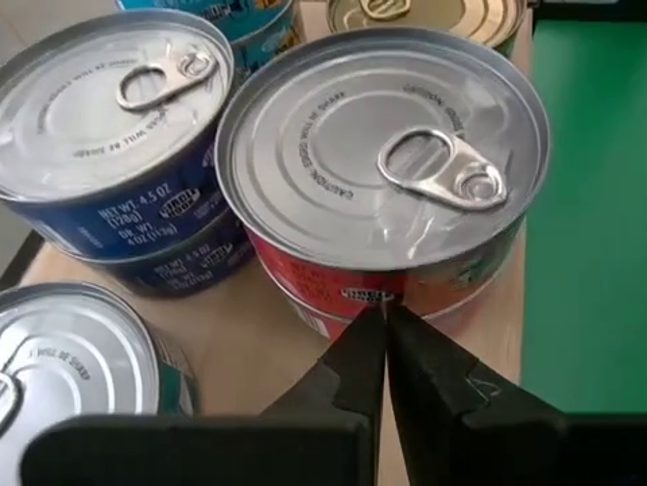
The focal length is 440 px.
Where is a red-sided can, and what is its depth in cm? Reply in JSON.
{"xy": [384, 146], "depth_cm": 11.2}
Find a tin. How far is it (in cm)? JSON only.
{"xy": [85, 135], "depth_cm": 12.7}
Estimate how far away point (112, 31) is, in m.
0.154
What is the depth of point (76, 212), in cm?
11.6
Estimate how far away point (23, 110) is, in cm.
13.5
